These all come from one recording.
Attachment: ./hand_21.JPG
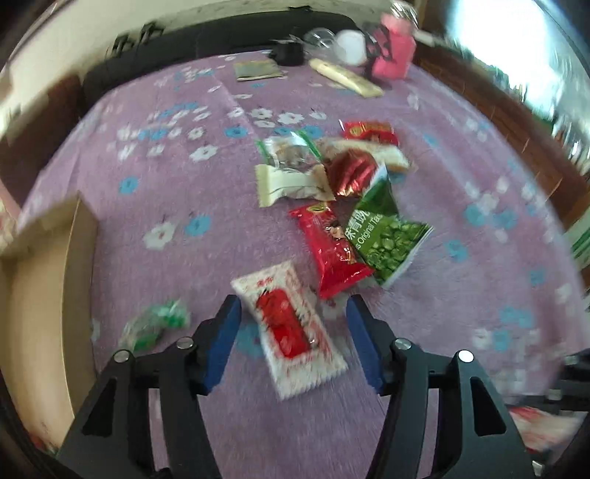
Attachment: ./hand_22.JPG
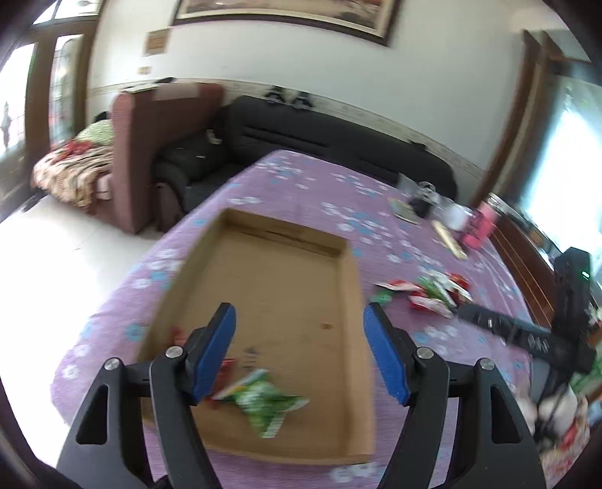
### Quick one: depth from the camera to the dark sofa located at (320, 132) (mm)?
Approx. 1378 mm

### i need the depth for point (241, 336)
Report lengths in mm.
Approx. 216 mm

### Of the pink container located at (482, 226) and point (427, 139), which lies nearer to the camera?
The pink container located at (482, 226)

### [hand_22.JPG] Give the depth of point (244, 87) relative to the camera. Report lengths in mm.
Approx. 1433 mm

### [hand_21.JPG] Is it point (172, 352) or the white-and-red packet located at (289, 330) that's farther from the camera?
The white-and-red packet located at (289, 330)

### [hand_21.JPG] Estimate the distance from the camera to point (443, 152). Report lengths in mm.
Approx. 209 mm

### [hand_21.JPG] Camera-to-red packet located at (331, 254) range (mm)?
Approx. 127 mm

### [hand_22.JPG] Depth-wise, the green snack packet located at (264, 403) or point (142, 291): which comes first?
The green snack packet located at (264, 403)

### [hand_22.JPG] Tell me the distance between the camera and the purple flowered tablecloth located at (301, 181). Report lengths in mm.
Approx. 566 mm

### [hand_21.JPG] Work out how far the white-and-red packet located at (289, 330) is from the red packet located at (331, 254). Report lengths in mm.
Approx. 48 mm

